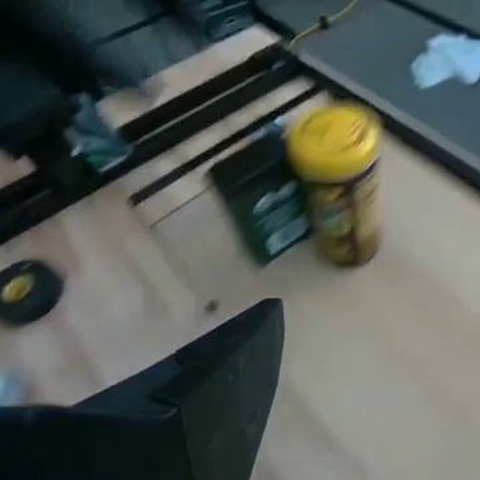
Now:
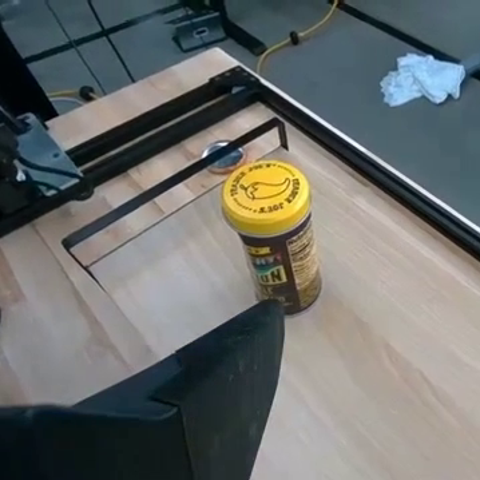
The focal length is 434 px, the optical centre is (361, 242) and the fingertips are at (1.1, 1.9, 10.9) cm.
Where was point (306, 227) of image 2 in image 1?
[373, 172]
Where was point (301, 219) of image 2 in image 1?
[369, 163]
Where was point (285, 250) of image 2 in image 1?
[352, 196]
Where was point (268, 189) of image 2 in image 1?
[336, 132]
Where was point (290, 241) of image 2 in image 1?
[358, 186]
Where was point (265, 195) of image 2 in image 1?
[334, 138]
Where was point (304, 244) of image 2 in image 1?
[370, 189]
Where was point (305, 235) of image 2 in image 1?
[371, 181]
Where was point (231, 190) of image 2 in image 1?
[300, 136]
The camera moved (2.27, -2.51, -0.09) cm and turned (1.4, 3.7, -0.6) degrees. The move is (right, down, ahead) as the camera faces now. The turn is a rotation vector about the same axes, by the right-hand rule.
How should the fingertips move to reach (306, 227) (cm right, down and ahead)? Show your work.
In image 1: (373, 172)
Lens distortion: small
With the camera's turn undone = (373, 172) rotated by (-1.4, -3.7, 0.6) degrees = (346, 183)
Disparity in y = 183 − 227 = -44 px
Pixels from centre = 183 − 242 = -59 px
Depth = (focal length × move down − pixels from centre × move ahead) ÷ disparity = (434 × (-2.51) − (-59) × (-0.09)) ÷ (-44) = (-1089.34 − 5.31) ÷ (-44) = -1094.65 ÷ (-44) = 24.9 cm
Right of the camera = (x − centre x) × depth ÷ focal length = (306 − 361) × 24.9 ÷ 434 = -3.2 cm
Down from the camera = (y − centre y) × depth ÷ focal length = (227 − 242) × 24.9 ÷ 434 = -0.9 cm
Offset = (right, down, depth) − fingertips = (-3.2, -0.9, 24.9) − (1.1, 1.9, 10.9) = (-4.3, -2.8, 14.0) cm
Between the fingers? no
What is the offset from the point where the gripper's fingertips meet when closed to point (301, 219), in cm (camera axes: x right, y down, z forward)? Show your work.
In image 1: (369, 163)
Lens distortion: small
With the camera's turn undone = (369, 163) rotated by (-1.4, -3.7, 0.6) degrees = (342, 174)
Disparity in y = 174 − 219 = -45 px
Pixels from centre = 174 − 242 = -68 px
Depth = (focal length × move down − pixels from centre × move ahead) ÷ disparity = (434 × (-2.51) − (-68) × (-0.09)) ÷ (-45) = (-1089.34 − 6.12) ÷ (-45) = -1095.46 ÷ (-45) = 24.3 cm
Right of the camera = (x − centre x) × depth ÷ focal length = (301 − 361) × 24.3 ÷ 434 = -3.4 cm
Down from the camera = (y − centre y) × depth ÷ focal length = (219 − 242) × 24.3 ÷ 434 = -1.3 cm
Offset = (right, down, depth) − fingertips = (-3.4, -1.3, 24.3) − (1.1, 1.9, 10.9) = (-4.5, -3.2, 13.4) cm
Between the fingers? no
